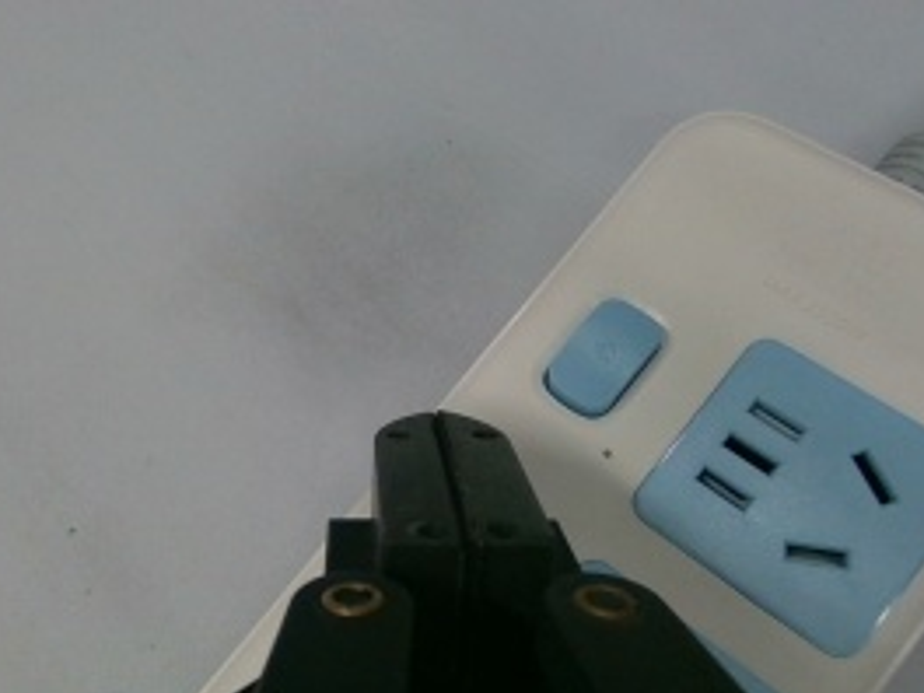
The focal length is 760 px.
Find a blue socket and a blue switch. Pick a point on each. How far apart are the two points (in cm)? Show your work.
Blue socket: at (806, 484), depth: about 10.5 cm
Blue switch: at (603, 355), depth: about 11.6 cm
Difference across the image: about 3.1 cm
Depth difference = 11.6 - 10.5 = 1.1 cm
Distance = sqrt(difference across the image^2 + depth difference^2) = sqrt(3.1^2 + 1.1^2) = 3.3 cm
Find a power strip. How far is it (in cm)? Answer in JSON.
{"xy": [841, 264], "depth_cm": 11.3}
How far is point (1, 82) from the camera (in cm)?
20.2
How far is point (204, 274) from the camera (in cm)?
17.0
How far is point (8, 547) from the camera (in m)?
0.160
